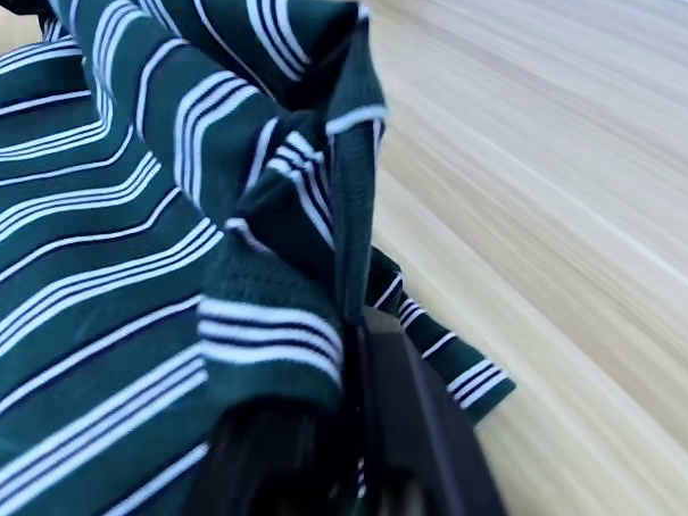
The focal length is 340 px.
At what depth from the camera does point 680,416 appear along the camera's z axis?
0.405 feet

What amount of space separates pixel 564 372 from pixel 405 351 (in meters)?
0.103

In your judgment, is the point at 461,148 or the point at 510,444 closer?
the point at 510,444

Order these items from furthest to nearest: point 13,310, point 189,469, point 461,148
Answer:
point 461,148 > point 13,310 > point 189,469

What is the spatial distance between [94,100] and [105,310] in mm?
142

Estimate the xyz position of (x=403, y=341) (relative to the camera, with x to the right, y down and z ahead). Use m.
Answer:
(0.012, 0.017, 0.069)

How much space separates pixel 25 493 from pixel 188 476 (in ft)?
0.141

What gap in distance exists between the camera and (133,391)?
0.350 ft

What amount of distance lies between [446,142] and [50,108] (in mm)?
236

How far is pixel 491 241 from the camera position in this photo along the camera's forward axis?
0.586 feet

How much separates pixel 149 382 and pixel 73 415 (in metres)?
0.021

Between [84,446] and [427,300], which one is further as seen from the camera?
[427,300]

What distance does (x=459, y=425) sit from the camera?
2.42 inches

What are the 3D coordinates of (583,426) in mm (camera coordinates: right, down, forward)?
(87, 61, 120)

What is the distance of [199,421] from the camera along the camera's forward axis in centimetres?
10.2

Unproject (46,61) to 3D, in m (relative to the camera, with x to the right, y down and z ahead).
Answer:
(-0.169, -0.111, 0.202)

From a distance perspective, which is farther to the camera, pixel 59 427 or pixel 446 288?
pixel 446 288

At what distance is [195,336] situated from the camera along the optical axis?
0.121 meters

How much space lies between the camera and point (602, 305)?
0.154 metres

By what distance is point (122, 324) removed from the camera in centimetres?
12.2

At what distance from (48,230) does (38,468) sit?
0.098 m

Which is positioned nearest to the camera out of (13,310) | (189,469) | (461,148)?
(189,469)

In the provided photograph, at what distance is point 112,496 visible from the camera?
0.088 meters
